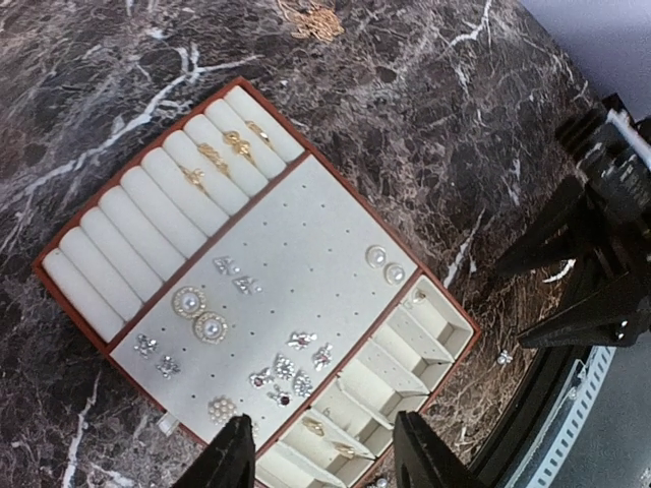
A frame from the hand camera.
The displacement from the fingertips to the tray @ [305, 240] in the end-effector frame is 0.9 centimeters left, 1.7 centimeters up and 10.1 centimeters forward.
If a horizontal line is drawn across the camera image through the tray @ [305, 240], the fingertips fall below it.
